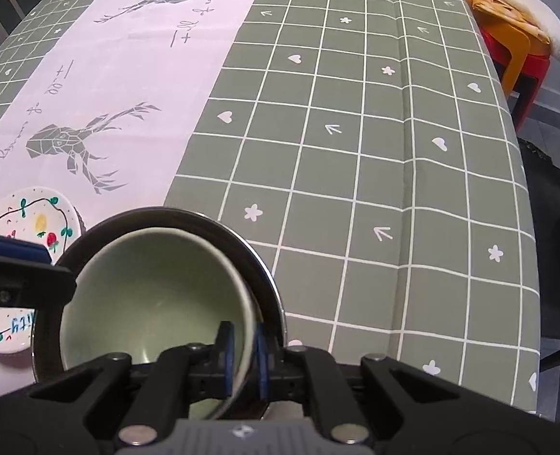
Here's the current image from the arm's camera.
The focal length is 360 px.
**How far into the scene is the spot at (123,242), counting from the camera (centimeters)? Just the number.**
15.2

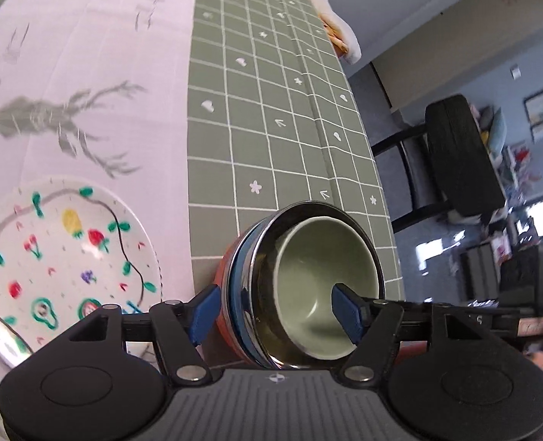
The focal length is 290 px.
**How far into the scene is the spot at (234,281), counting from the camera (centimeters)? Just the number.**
16.3

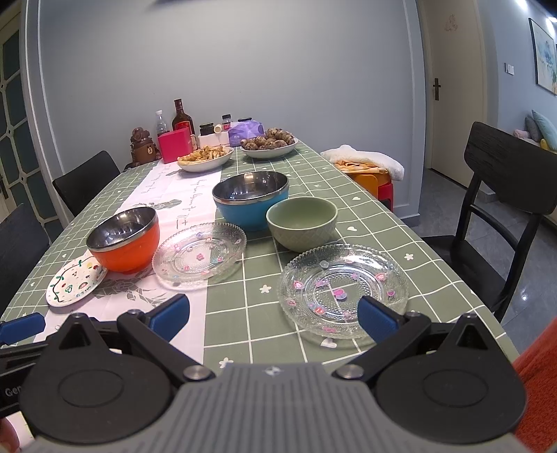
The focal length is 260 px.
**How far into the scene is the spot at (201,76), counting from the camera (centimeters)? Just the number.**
103.1

